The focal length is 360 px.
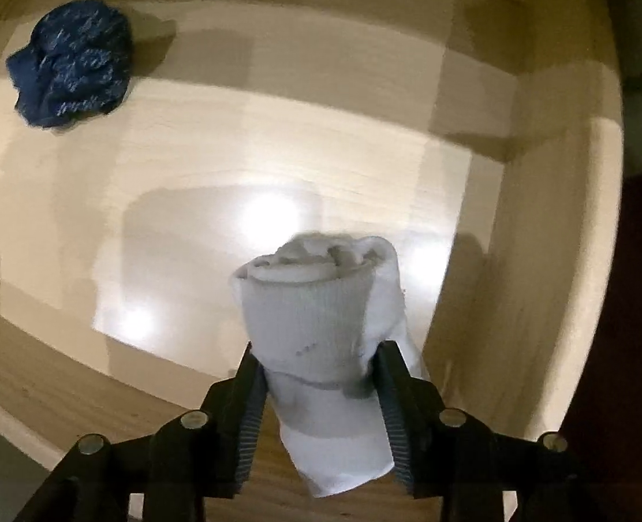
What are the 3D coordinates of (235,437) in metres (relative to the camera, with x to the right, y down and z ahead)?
(-0.019, 0.040, 0.072)

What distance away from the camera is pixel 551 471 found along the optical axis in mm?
56

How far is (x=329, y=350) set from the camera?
98mm

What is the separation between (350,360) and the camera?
99 millimetres

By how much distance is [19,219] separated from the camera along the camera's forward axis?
16.1cm

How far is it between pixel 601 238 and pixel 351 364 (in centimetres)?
8.6

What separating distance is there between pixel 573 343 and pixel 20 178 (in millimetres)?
281

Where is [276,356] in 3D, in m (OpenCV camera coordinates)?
(-0.013, 0.028, 0.101)

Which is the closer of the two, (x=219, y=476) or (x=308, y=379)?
(x=219, y=476)

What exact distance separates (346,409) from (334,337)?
2.3cm

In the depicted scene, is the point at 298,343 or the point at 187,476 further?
the point at 298,343

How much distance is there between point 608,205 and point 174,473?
0.435ft

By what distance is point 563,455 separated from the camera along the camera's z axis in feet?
0.20

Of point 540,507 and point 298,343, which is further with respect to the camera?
point 298,343

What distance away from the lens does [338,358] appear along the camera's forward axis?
0.10 m

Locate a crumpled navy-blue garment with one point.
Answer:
[70,62]

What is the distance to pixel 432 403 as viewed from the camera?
0.271ft

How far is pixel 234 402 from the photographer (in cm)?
8.4
